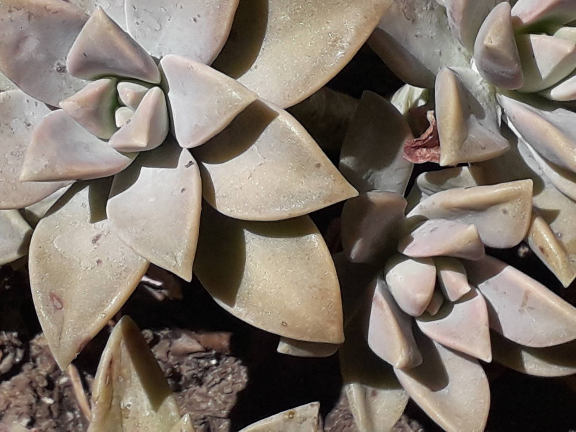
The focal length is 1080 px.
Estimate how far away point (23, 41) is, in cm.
23.1
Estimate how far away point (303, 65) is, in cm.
22.7
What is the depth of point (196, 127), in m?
0.228
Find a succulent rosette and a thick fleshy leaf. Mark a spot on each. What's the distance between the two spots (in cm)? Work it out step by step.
Succulent rosette: pixel (144, 90), depth ~ 23.8 cm
Thick fleshy leaf: pixel (79, 271), depth ~ 23.9 cm
Gap in the image plane ~ 4.3 cm
Depth gap = 23.9 - 23.8 = 0.1 cm
Total distance = sqrt(gap in the image plane**2 + depth gap**2) = sqrt(4.3**2 + 0.1**2) = 4.3 cm
